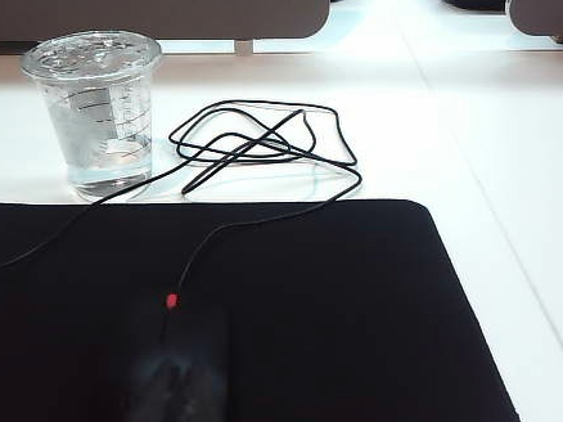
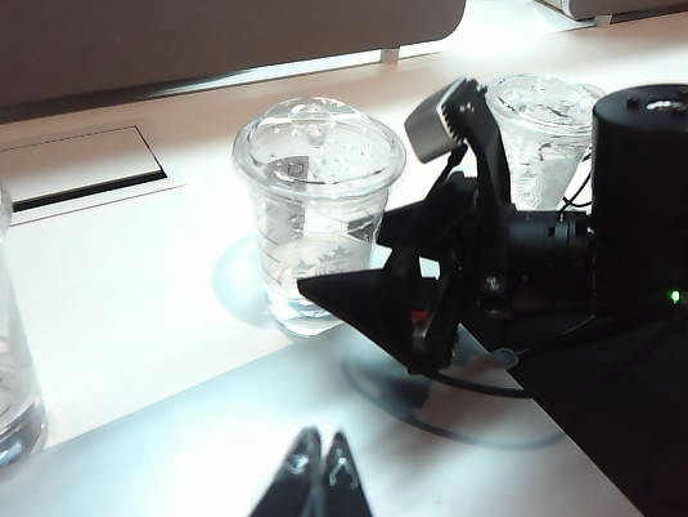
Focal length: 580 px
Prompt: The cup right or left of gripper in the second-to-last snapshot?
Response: Left

